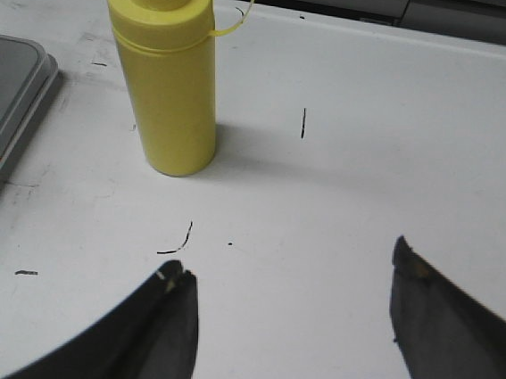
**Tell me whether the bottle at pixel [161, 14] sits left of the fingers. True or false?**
true

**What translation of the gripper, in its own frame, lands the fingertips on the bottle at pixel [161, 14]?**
left: 2.8 inches, up: 2.6 inches, forward: 6.5 inches

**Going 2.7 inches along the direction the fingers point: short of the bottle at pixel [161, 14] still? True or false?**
true

